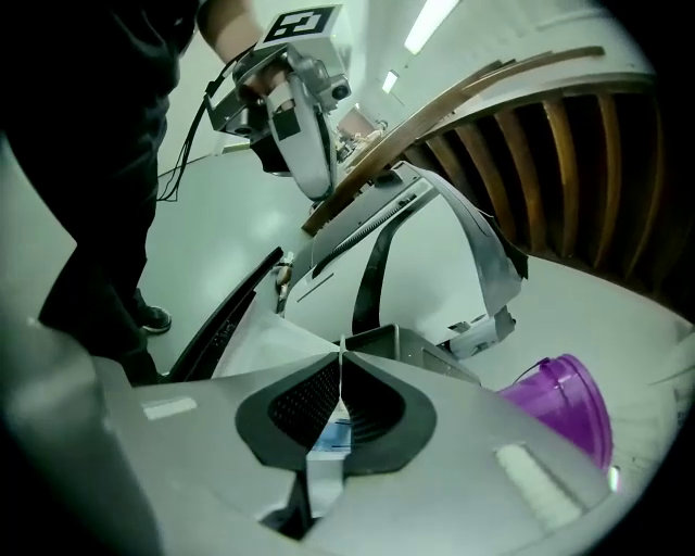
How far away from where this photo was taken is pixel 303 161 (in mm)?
113

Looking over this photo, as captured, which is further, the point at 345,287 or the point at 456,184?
the point at 456,184

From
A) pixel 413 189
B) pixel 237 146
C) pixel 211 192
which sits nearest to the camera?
pixel 413 189

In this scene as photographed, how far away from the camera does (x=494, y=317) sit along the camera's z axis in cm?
71.2

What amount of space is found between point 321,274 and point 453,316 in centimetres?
46.8

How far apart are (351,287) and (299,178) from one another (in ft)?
1.332

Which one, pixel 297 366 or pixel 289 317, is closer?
pixel 297 366

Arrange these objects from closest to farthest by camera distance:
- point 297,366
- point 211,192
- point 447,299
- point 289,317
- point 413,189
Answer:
point 297,366
point 447,299
point 413,189
point 289,317
point 211,192

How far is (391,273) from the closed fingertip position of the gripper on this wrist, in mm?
360

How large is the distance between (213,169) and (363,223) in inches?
62.21

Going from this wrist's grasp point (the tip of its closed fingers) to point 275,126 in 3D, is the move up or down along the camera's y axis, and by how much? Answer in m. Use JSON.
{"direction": "up", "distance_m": 0.165}

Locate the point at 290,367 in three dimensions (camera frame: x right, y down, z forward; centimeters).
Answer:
(-3.1, 5.3, 8.2)

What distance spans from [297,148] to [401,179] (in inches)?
21.37

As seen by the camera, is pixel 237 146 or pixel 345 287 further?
pixel 237 146

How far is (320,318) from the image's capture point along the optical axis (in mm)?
563

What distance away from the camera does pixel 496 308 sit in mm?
403

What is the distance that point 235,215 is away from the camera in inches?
43.16

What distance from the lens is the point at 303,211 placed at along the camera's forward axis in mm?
1809

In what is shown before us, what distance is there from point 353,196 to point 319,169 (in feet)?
4.514

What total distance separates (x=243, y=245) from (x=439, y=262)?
1.162 meters

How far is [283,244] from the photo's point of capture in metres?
1.324

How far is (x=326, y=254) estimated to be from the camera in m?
0.672

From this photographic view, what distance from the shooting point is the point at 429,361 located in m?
0.190

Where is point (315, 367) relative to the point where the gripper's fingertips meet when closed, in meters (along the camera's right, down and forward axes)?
(-0.010, 0.002, -0.021)

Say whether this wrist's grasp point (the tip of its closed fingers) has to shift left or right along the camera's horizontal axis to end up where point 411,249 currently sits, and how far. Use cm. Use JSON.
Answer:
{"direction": "right", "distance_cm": 18.1}

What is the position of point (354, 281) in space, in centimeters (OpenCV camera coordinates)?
(2.8, 2.8, 50.2)

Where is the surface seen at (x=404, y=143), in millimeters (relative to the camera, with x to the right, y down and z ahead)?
(448, -980, 1020)
